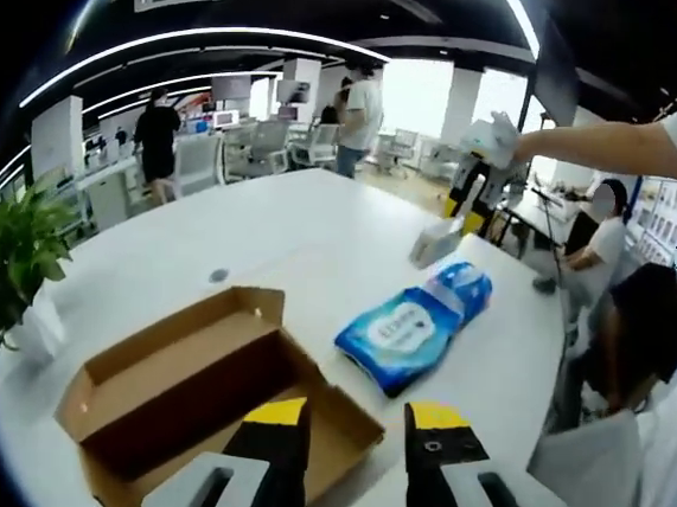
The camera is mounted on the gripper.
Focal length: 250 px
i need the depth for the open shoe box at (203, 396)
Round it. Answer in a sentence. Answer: From the viewpoint of this photo, the open shoe box at (203, 396) is 8in away.
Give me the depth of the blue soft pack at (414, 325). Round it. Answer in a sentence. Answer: The blue soft pack at (414, 325) appears at a camera distance of 13in.
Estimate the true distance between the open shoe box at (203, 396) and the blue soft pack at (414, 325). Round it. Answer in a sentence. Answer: The open shoe box at (203, 396) and the blue soft pack at (414, 325) sit about 12in from each other.
